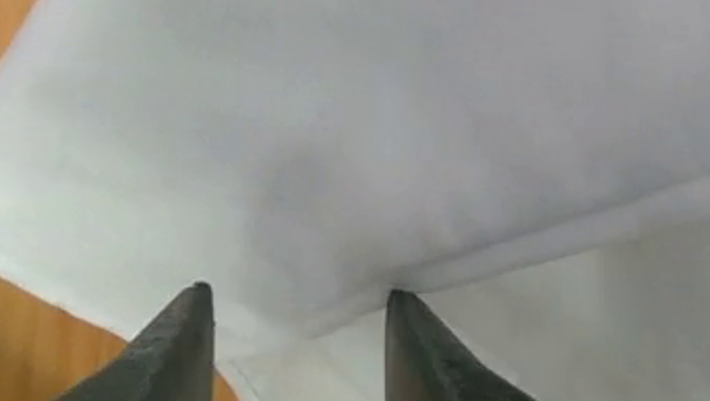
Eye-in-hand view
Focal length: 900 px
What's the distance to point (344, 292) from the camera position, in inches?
Close to 6.8 inches.

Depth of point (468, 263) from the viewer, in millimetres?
159 millimetres.

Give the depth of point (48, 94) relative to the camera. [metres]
0.176 metres from the camera.

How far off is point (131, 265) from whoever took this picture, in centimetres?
Roughly 18.6 centimetres from the viewpoint.

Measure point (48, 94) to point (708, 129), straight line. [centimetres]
The distance is about 12.2 centimetres.

